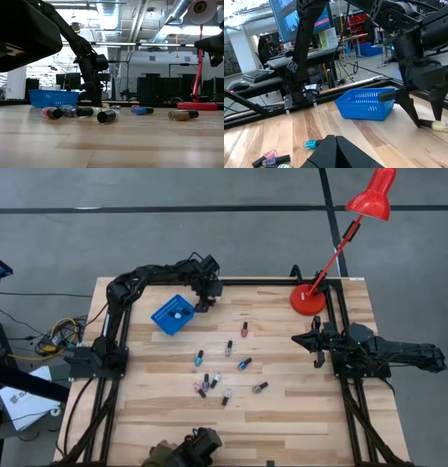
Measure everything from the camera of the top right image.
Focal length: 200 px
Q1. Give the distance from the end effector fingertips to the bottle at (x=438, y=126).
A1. 39.5 cm

